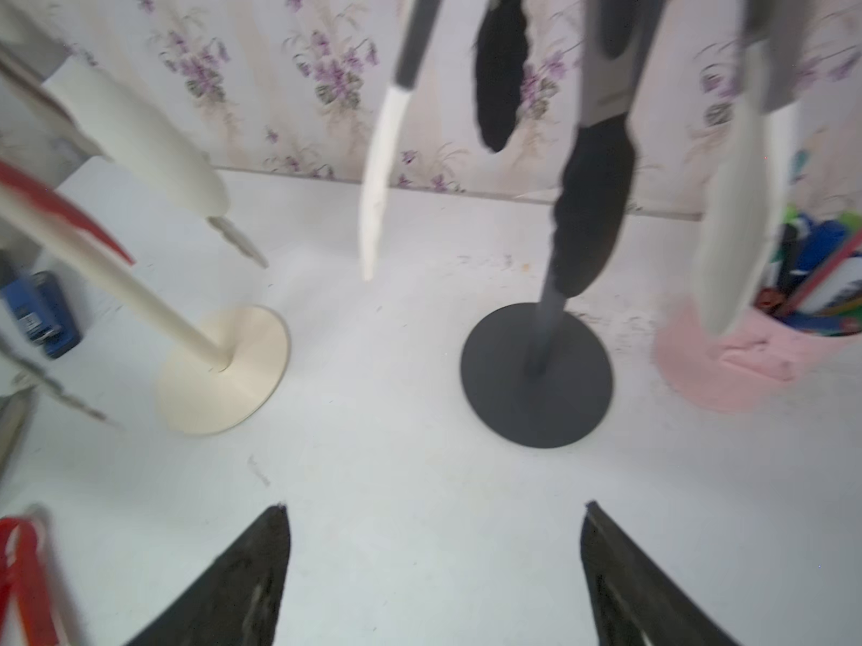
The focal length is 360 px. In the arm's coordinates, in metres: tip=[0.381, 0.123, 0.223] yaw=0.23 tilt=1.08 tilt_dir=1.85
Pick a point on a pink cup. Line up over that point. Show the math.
Pink cup: at (724, 371)
Where the gripper would land: (458, 571)
Error right in the image ≈ 0.206 m
Error up in the image ≈ 0.117 m
Image right, in the arm's axes = (cos(yaw), sin(yaw)) = (cos(0.23), sin(0.23)) = (0.974, 0.228)
Image up, in the arm's axes = (-sin(yaw), cos(yaw)) = (-0.228, 0.974)
Move = error right · image right + error up · image up = 0.206 · (0.974, 0.228) + 0.117 · (-0.228, 0.974) = (0.174, 0.161) m
Target = tip + move = (0.381, 0.123) + (0.174, 0.161) = (0.555, 0.284) m
Distance to move = √(0.174² + 0.161²) = 0.237 m
Lined up before the move (within 0.02 m)? 0.237 ≥ 0.02, so no
